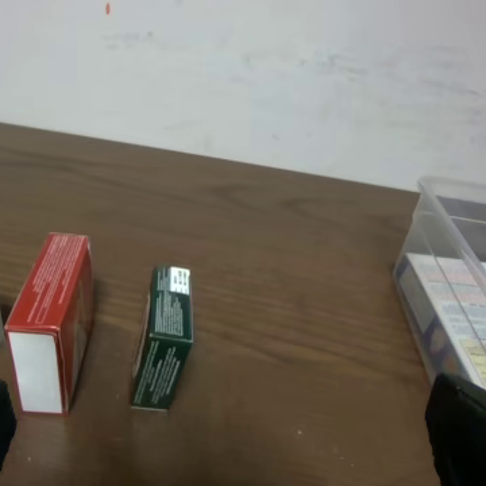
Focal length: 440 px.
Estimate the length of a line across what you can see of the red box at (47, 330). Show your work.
True size ≈ 10.9 cm
Endpoints: (26, 411), (73, 235)
Size in pixels = √((73 − 26)² + (411 − 235)²) = 182 px
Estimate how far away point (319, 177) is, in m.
0.60
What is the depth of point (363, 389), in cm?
30.7
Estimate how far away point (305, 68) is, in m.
0.53
